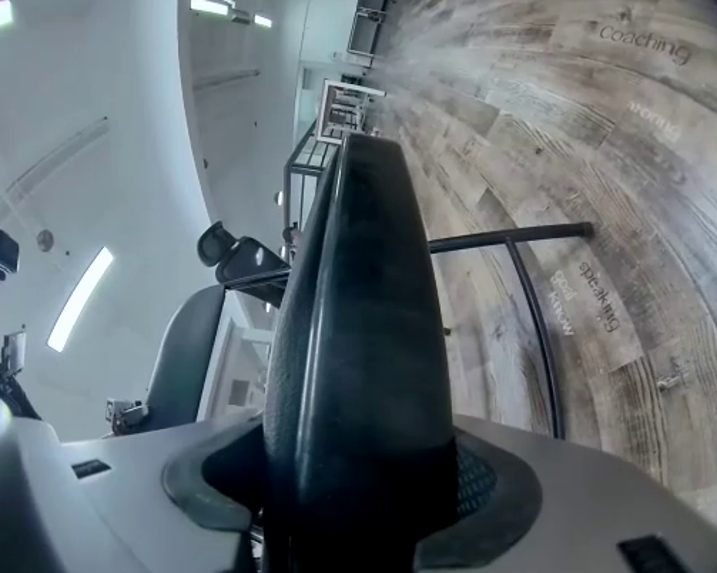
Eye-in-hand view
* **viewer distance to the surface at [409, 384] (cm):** 7.1
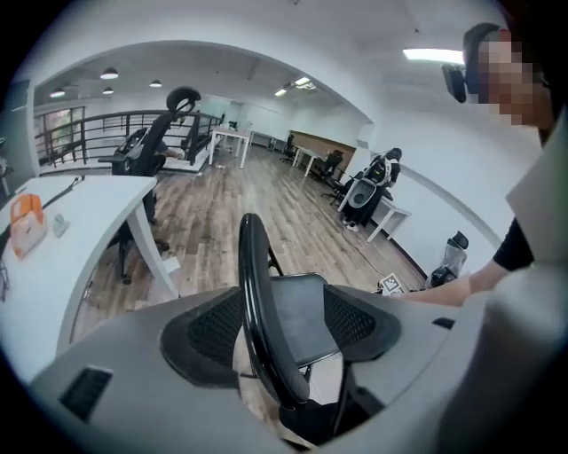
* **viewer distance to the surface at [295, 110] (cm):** 547.1
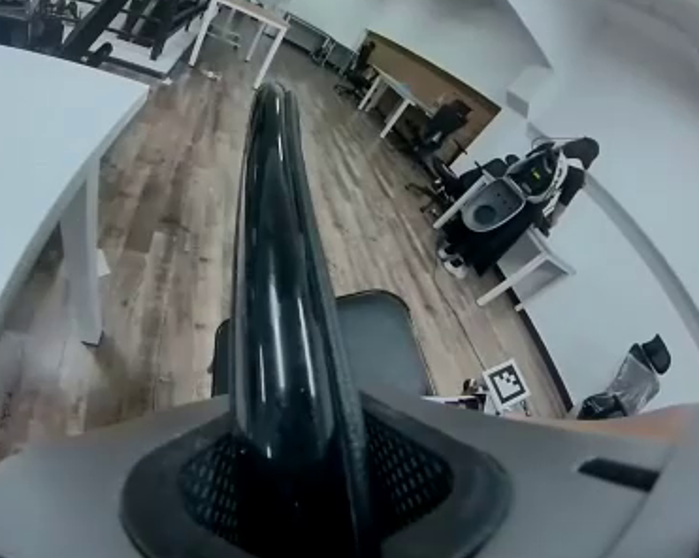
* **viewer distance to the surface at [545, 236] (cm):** 225.8
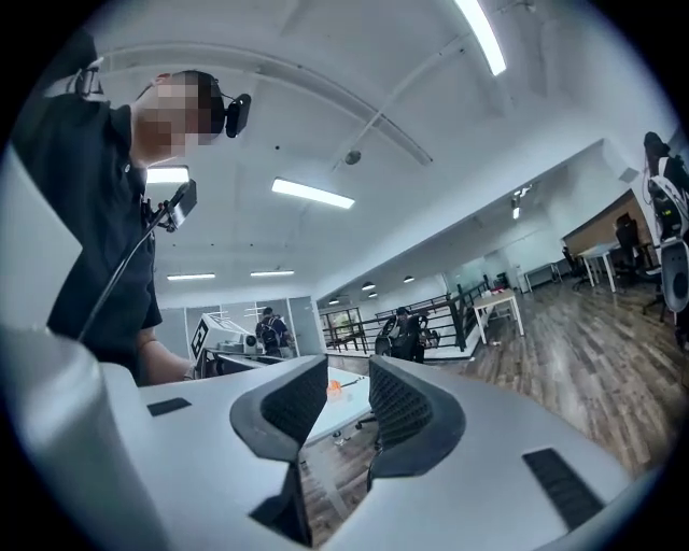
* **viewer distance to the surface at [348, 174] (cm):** 277.0
